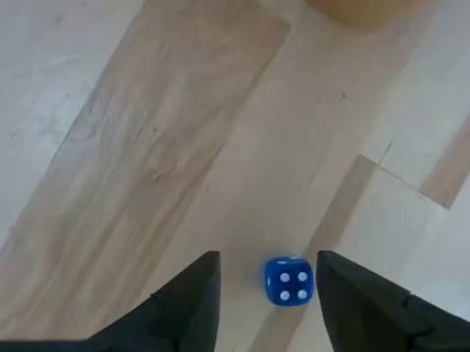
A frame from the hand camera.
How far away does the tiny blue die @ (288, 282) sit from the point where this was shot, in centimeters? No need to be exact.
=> It's roughly 12cm from the lens.
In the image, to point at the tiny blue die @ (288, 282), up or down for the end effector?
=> Shift down.
